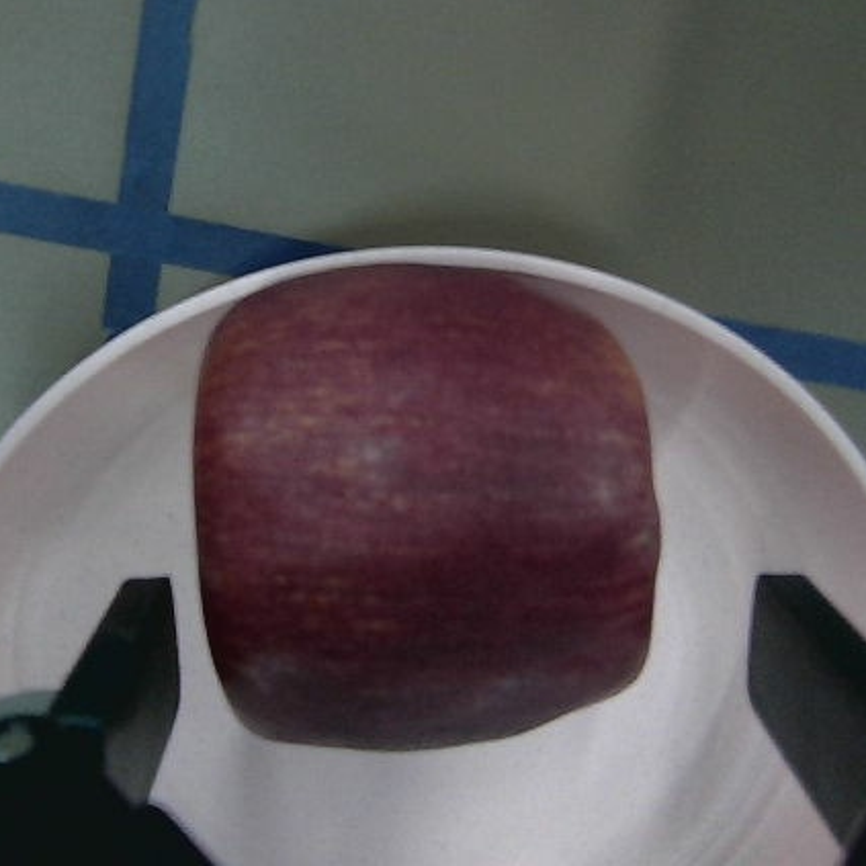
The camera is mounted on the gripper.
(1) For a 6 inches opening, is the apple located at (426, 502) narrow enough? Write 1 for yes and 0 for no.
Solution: 1
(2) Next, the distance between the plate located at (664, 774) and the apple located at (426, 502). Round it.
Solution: ~5 inches
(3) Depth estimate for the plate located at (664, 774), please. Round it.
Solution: Roughly 9 inches from the viewpoint.
